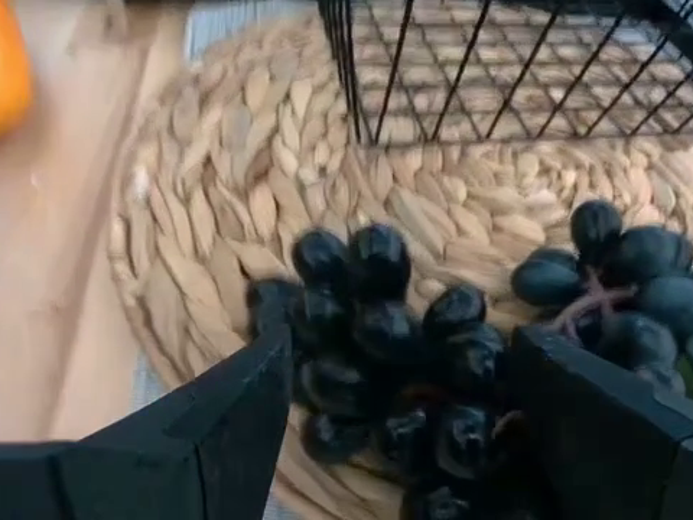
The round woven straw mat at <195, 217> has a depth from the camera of 195 millimetres.
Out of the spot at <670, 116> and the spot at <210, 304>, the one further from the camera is the spot at <670, 116>.
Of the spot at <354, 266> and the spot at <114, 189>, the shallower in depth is the spot at <354, 266>.
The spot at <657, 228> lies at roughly 152 millimetres from the camera.
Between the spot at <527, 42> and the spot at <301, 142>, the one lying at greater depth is the spot at <527, 42>.
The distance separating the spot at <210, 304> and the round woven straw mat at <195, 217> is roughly 44 millimetres.
